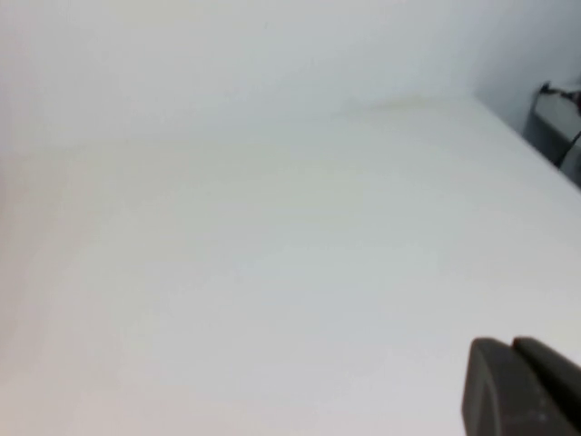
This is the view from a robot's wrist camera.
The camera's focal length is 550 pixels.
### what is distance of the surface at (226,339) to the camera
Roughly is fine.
17 in

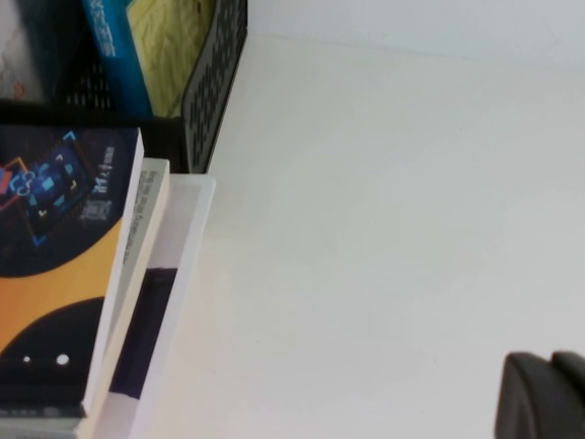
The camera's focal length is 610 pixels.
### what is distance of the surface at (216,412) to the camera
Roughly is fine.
14 in

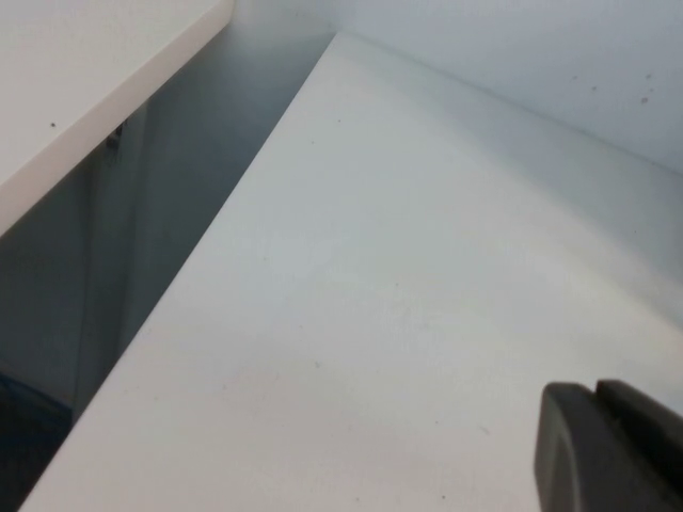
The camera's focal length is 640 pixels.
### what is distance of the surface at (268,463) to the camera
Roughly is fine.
10 in

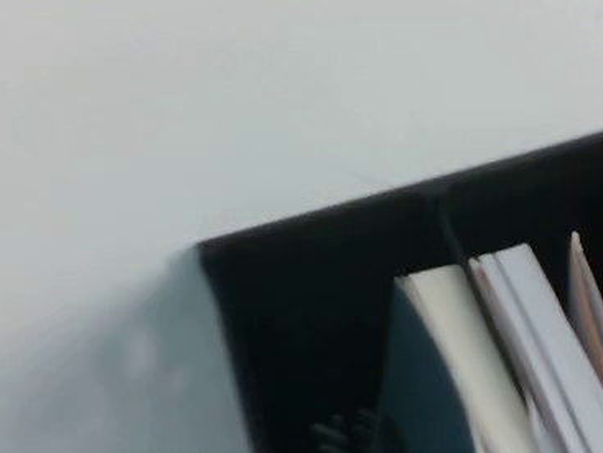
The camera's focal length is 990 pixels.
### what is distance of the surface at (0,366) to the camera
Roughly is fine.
15 in

